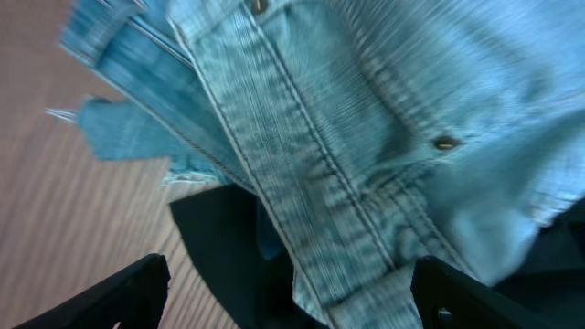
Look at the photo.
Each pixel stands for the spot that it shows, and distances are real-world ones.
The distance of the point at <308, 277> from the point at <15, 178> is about 24.1 cm.
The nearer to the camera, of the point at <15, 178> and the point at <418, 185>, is the point at <418, 185>.
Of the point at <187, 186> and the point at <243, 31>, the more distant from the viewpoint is the point at <187, 186>.
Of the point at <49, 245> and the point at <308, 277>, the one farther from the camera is the point at <49, 245>.
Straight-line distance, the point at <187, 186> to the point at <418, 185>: 16.7 cm.
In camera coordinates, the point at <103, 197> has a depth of 23.1 cm.
